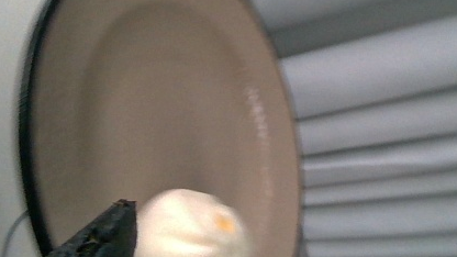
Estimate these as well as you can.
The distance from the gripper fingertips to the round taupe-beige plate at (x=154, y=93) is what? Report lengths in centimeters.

~17.5 cm

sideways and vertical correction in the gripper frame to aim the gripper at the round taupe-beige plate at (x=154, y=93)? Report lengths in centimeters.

7.1 cm left, 4.7 cm down

